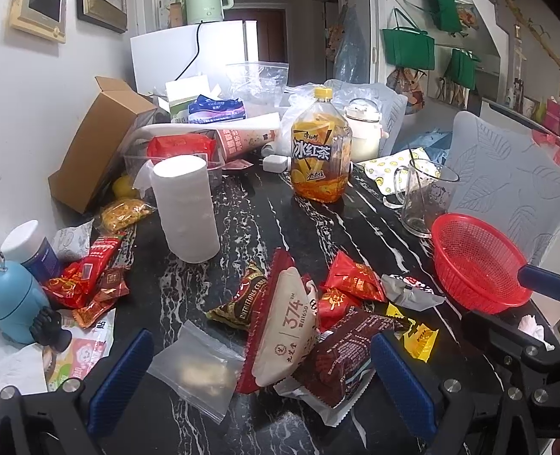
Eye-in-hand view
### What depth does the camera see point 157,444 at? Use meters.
around 0.145 m

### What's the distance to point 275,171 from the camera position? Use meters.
around 0.570 m

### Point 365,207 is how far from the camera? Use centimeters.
around 45.8 cm

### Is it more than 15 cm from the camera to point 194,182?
yep

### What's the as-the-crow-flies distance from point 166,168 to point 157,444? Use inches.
around 11.4 in

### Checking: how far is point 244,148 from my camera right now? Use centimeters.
around 61.5 cm

